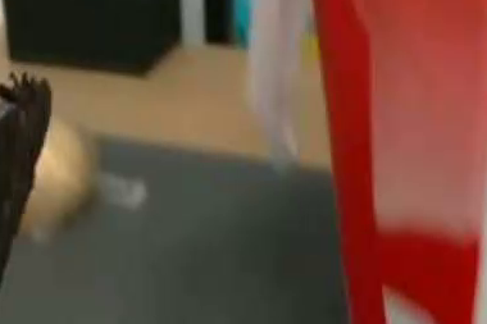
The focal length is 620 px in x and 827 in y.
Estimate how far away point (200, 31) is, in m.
1.08
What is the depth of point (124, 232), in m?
0.54
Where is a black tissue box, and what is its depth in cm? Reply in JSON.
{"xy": [90, 9], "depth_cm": 77.2}
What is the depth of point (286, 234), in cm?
53.0
